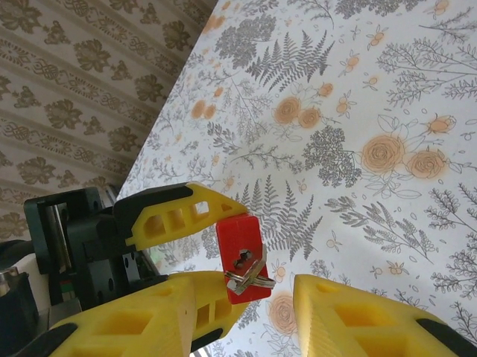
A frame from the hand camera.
Is the straight-line distance from the robot's fingertips to the red padlock at column 240, row 238 more than 2 cm?
yes
Is the key at column 250, row 271 misaligned with the gripper's pointing axis by more than 1 cm?
yes
After the gripper moves 6.8 cm in its pointing direction, are the fingertips short of the point level with the key at column 250, row 271?
no
